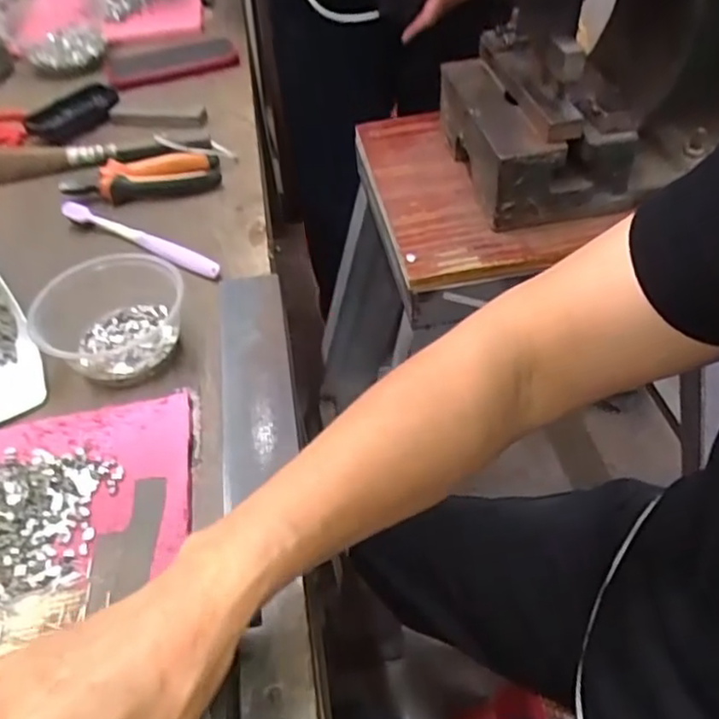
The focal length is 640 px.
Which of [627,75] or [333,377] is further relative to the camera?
[333,377]

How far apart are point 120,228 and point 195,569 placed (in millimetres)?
401

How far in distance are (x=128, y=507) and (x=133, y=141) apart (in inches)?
20.61

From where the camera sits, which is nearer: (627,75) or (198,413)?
(198,413)

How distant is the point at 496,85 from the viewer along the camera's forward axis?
0.652 meters

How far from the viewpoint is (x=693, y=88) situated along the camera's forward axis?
58.3 cm

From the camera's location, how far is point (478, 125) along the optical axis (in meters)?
0.617

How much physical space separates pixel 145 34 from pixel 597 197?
668 millimetres

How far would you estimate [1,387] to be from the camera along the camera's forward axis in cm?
47.3

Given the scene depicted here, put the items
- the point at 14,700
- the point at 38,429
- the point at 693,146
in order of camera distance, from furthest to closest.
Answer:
the point at 693,146 > the point at 38,429 > the point at 14,700

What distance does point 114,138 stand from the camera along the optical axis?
758mm

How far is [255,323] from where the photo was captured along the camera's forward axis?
492 mm

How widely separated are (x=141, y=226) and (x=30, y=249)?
9.5 centimetres

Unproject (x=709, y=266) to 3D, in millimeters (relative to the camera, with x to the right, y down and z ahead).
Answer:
(151, -40, 279)

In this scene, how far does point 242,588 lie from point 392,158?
56.0cm

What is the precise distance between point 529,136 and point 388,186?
162 mm

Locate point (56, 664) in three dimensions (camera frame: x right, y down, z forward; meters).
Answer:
(-0.116, 0.117, 0.247)

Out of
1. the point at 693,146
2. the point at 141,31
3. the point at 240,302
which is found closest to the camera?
the point at 240,302

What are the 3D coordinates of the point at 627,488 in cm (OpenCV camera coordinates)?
(23.8, 11.4, 57.2)

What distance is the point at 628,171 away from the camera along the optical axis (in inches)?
23.50

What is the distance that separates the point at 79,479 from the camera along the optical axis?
39.8 centimetres

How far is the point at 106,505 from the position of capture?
15.27 inches

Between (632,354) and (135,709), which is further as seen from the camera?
(632,354)
